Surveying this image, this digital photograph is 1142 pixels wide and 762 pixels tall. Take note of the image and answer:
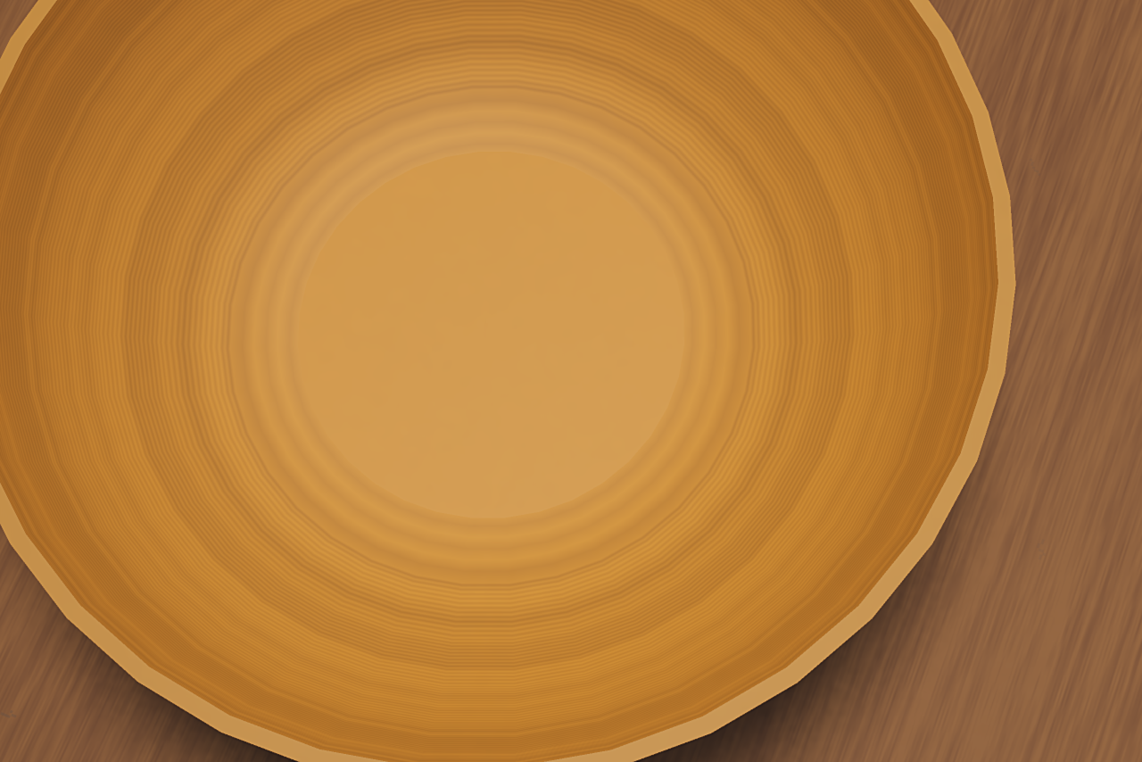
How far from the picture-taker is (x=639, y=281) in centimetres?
39.2

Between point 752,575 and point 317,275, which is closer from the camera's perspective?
point 752,575

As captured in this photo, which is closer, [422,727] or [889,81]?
[422,727]

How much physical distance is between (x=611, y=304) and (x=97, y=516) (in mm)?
109

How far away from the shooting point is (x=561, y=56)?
0.401 m

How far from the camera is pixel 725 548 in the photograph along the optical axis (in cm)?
36.5

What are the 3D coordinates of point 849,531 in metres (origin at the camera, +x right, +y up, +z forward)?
(0.050, -0.027, 0.349)

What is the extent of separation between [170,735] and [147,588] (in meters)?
0.039

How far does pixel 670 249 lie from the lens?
1.292ft

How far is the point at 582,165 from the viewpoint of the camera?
1.311ft

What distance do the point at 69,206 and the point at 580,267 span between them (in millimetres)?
100

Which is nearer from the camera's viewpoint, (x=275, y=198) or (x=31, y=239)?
(x=31, y=239)

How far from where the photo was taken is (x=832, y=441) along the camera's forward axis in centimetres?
36.6

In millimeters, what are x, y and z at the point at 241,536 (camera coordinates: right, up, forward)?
(-62, -29, 369)

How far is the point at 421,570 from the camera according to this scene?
0.374 meters

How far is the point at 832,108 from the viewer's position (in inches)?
14.92

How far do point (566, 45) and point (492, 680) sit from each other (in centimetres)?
13.2
